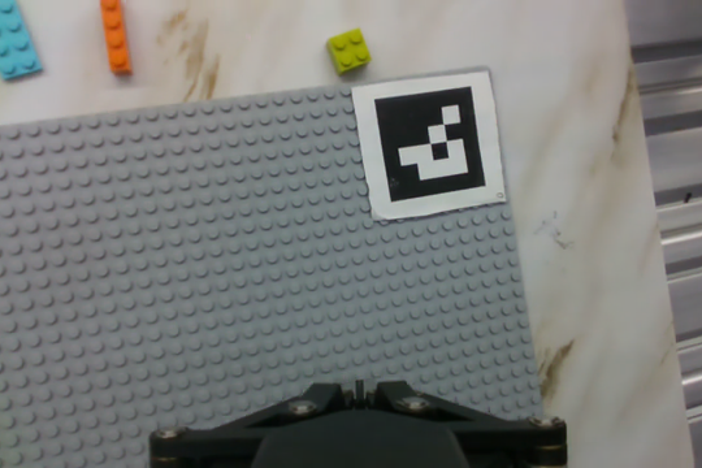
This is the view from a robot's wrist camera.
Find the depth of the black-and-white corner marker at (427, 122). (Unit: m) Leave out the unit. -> 0.29
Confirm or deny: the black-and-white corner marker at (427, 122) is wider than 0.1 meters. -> no
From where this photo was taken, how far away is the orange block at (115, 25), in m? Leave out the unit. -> 0.25
